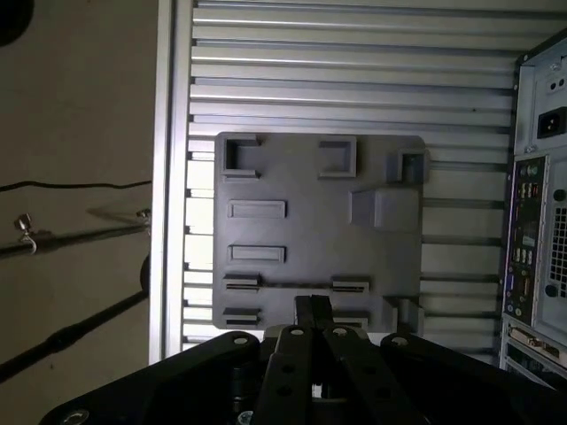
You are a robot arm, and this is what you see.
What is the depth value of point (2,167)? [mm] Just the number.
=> 1154
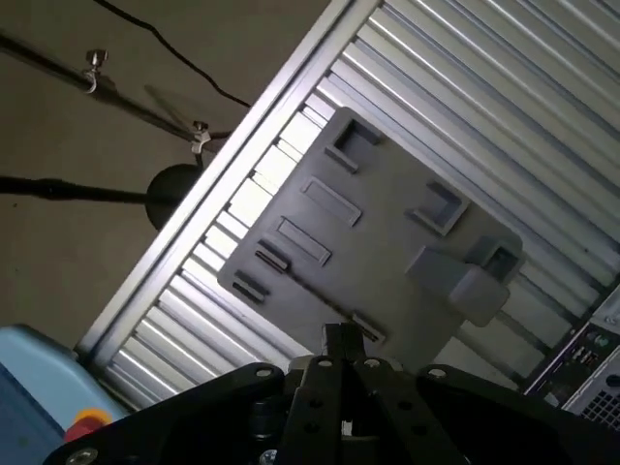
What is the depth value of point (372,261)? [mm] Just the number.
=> 361
